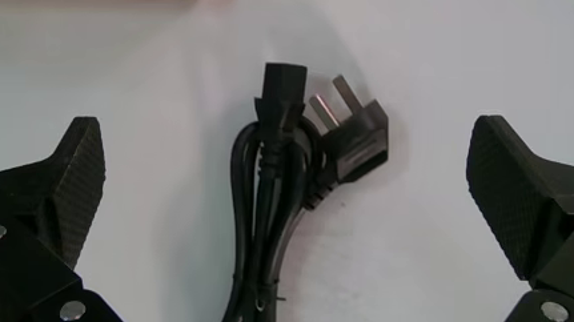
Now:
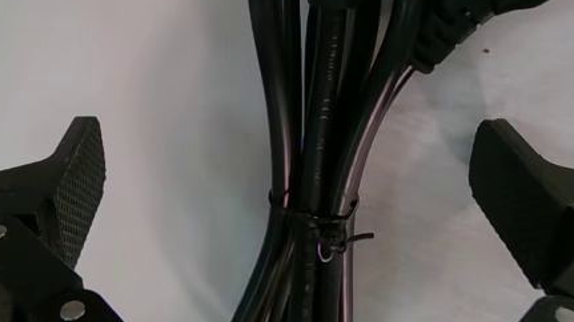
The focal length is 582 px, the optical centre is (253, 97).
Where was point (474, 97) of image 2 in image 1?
[340, 228]
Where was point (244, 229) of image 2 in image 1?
[215, 308]
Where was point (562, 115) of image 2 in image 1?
[380, 238]
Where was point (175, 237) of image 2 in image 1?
[171, 315]
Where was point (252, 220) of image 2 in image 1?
[220, 302]
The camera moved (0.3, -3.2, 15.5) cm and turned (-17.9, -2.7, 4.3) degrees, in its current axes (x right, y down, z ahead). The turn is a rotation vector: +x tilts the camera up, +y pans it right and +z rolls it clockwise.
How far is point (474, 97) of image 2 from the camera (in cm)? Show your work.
In image 1: (340, 228)
Lens distortion: small
Without the rotation = (340, 228) rotated by (17.9, 2.7, -4.3) degrees = (369, 36)
Shift in x = 369 − 474 = -105 px
Pixels from centre = 369 − 253 = 116 px
Depth = (focal length × move right − pixels from centre × move ahead) ÷ shift = (582 × 0.3 − 116 × 15.5) ÷ (-105) = (174.6 − 1798) ÷ (-105) = -1623.4 ÷ (-105) = 15.5 cm
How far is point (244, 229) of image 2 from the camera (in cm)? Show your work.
In image 1: (215, 308)
Lens distortion: small
Without the rotation = (215, 308) rotated by (17.9, 2.7, -4.3) degrees = (252, 119)
Shift in y = 119 − 229 = -110 px
Pixels from centre = 119 − 97 = 22 px
Depth = (focal length × move down − pixels from centre × move ahead) ÷ shift = (582 × (-3.2) − 22 × 15.5) ÷ (-110) = (-1862.4 − 341) ÷ (-110) = -2203.4 ÷ (-110) = 20.0 cm
